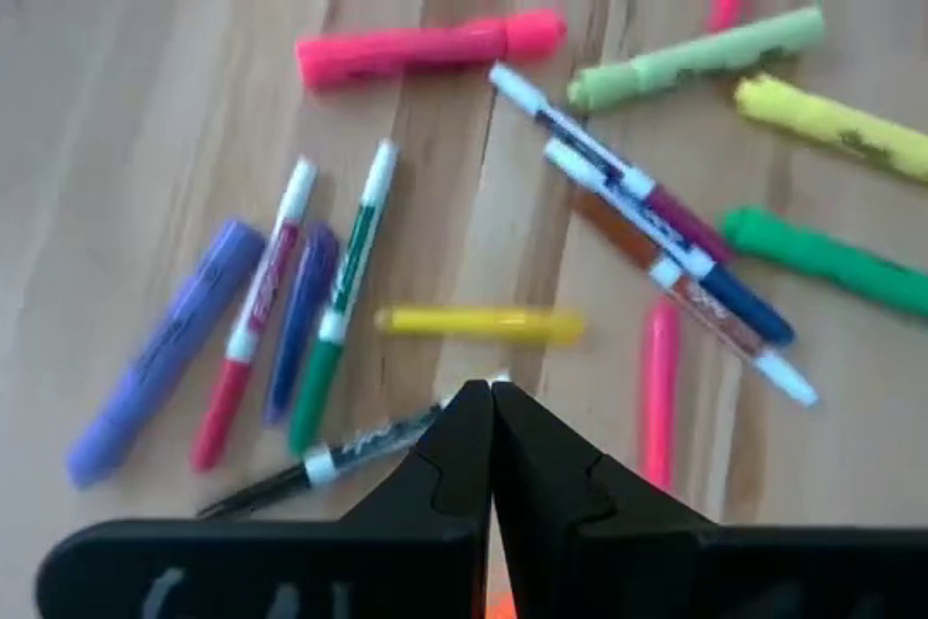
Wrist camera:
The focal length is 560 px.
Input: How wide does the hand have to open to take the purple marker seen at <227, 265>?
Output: around 0.017 metres
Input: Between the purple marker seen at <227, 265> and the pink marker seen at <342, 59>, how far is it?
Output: around 0.103 metres
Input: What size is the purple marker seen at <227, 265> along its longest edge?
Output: around 0.121 metres
